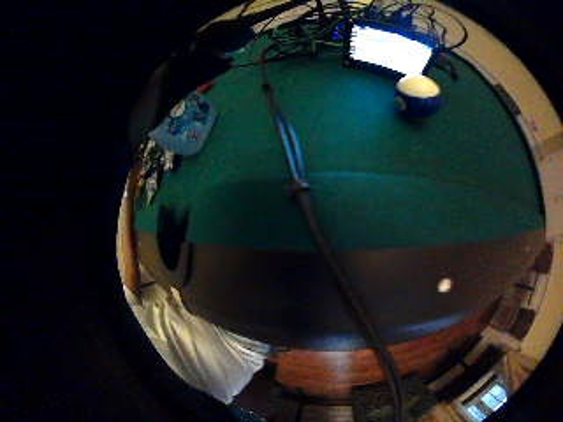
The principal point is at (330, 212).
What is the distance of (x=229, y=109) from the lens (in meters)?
0.160

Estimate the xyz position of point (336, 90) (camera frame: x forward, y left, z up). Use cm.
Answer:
(16.1, -1.0, 18.0)

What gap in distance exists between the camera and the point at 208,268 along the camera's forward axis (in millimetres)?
110

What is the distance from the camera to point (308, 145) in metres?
0.139

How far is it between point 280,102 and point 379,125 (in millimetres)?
140

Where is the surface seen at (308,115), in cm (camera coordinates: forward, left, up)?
(14.9, 2.6, 12.0)

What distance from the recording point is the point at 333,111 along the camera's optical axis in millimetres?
150

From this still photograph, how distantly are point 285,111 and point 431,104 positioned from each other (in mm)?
178

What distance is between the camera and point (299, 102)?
0.511 feet

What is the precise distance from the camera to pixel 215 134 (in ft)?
0.500

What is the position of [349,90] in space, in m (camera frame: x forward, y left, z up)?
(0.160, -0.028, 0.181)

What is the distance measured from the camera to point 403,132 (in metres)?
0.142

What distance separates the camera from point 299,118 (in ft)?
0.487

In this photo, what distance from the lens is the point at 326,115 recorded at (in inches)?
5.85
